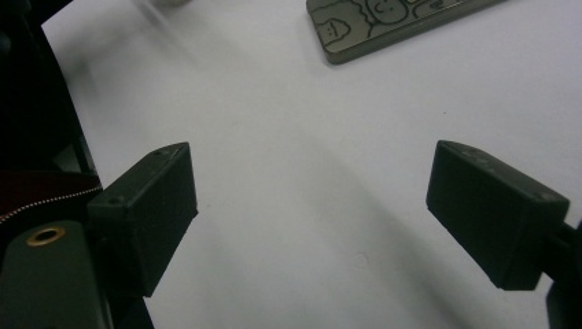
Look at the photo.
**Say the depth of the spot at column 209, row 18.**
29.9 cm

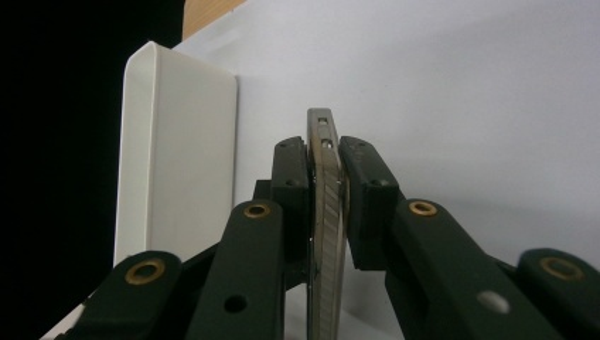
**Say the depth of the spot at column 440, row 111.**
18.6 cm

